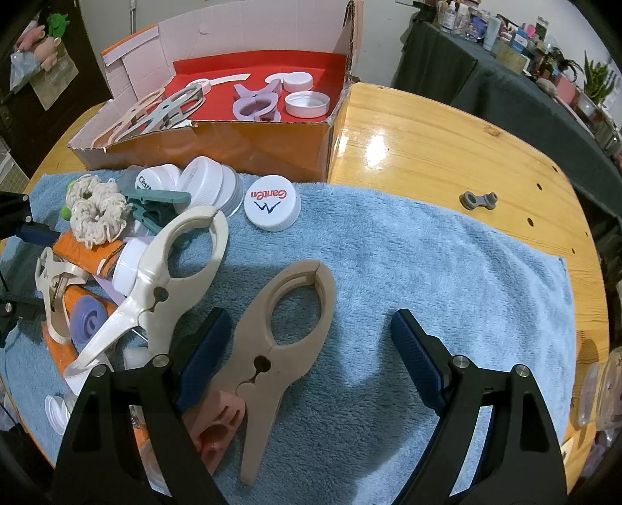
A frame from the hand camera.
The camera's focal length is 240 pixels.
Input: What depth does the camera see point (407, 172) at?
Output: ~16.9 centimetres
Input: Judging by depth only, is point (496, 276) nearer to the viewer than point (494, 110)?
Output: yes
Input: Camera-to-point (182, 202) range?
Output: ~11.5 centimetres
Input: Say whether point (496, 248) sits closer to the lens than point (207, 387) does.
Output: no
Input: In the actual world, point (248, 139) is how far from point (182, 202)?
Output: ~5.0 centimetres
